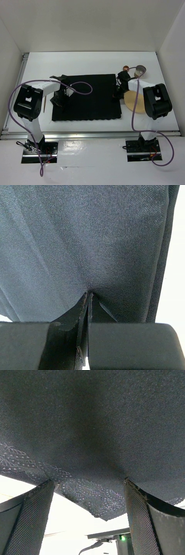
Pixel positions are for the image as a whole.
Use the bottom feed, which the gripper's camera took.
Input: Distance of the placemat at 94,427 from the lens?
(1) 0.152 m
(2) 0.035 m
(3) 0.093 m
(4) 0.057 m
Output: (3) 0.093 m
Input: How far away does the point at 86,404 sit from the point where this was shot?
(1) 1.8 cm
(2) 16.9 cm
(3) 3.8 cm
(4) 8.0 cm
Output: (4) 8.0 cm
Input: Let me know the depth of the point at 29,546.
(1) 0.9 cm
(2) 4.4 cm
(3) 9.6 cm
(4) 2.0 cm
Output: (3) 9.6 cm
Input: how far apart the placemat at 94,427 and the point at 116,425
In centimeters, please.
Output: 1.3 cm
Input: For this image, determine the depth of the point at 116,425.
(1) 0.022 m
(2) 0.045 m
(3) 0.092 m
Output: (3) 0.092 m
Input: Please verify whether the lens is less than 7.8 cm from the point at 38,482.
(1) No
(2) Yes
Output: (1) No
